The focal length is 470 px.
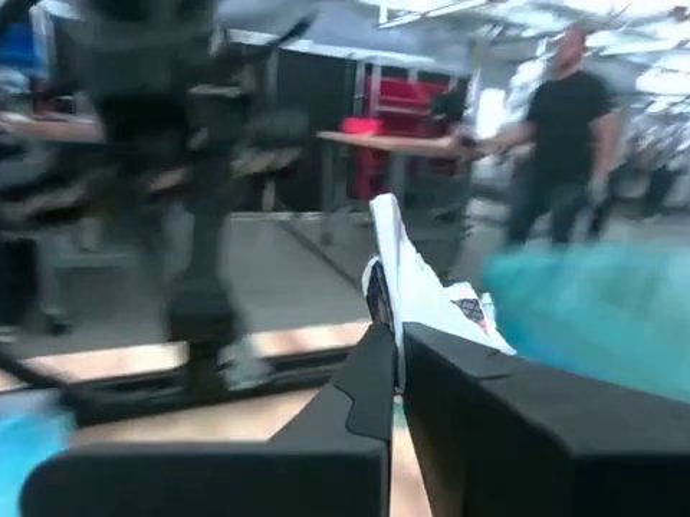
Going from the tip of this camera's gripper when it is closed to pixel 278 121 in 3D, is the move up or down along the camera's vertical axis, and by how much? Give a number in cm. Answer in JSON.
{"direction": "up", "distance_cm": 10.5}

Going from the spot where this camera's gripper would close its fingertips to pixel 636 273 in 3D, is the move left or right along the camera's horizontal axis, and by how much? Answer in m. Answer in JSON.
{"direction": "right", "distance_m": 0.199}

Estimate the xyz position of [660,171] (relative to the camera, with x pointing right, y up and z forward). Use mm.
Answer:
(3292, 908, 4810)

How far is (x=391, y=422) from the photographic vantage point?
66mm

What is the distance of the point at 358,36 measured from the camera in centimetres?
448.1

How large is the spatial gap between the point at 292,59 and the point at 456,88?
1555 millimetres

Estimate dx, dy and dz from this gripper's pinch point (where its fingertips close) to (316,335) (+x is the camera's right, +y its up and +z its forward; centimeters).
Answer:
(-5.8, -11.1, 68.2)

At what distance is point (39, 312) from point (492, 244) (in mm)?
3143

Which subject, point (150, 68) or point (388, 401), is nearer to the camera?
point (388, 401)

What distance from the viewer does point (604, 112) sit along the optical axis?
2.397 meters

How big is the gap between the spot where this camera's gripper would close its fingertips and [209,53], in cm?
23.6

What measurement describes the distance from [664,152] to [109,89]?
5745mm

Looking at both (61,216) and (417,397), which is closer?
(417,397)

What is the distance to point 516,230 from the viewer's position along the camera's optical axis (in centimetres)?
282.6

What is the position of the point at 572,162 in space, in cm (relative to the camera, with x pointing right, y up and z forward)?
(124.7, 52.3, 253.4)

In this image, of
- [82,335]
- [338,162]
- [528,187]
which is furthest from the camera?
[338,162]

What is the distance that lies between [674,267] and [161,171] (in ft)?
1.160

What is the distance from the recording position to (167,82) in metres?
0.258

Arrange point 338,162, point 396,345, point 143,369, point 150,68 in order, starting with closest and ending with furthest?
point 396,345, point 150,68, point 143,369, point 338,162

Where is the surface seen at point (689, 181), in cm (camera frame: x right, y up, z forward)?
(358.9, 80.2, 480.0)

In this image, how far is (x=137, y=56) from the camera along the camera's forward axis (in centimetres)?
24.6

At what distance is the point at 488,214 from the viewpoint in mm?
3648

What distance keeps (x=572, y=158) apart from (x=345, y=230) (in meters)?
2.201

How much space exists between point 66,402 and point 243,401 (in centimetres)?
19.8

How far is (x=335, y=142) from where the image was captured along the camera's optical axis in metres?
3.945

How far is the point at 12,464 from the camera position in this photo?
1.383 ft
